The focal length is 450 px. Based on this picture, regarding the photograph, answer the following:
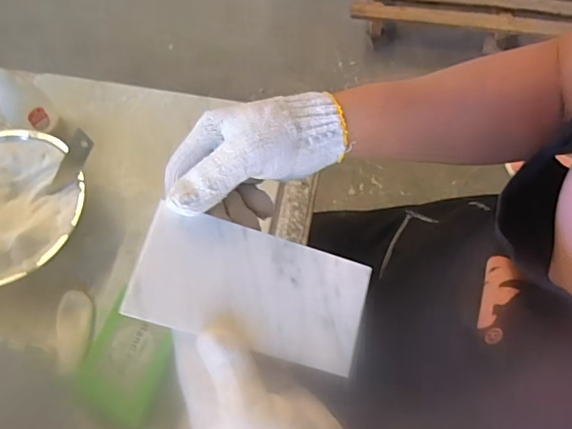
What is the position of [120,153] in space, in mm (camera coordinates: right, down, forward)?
(-169, -63, 463)

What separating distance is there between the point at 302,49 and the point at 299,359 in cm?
192.4

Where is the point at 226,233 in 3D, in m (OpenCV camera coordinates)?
(-0.039, 0.012, 0.300)

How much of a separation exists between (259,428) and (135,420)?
0.138 meters

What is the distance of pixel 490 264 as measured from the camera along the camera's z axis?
0.290 m

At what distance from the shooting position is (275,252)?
0.307 metres

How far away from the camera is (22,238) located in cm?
37.8

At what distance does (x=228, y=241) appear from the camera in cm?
30.0

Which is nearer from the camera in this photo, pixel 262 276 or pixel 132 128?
pixel 262 276

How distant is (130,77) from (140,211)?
1802mm

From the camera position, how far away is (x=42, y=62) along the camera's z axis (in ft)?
6.629

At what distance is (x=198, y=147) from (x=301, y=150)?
70mm

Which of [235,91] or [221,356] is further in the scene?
[235,91]

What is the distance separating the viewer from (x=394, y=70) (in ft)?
6.934

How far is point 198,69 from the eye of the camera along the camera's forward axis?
2.016 metres

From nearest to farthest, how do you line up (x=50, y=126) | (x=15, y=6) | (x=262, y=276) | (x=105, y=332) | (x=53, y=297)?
(x=262, y=276) < (x=105, y=332) < (x=53, y=297) < (x=50, y=126) < (x=15, y=6)

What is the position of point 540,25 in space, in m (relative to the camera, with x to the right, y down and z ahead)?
(0.968, -0.718, 1.713)

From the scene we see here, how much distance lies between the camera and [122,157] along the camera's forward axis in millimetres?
461

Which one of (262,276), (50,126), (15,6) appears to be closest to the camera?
(262,276)

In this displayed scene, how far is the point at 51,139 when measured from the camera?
1.374 ft

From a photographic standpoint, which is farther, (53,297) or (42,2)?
(42,2)

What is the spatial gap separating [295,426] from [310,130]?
18.7 centimetres

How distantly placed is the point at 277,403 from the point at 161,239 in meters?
0.125
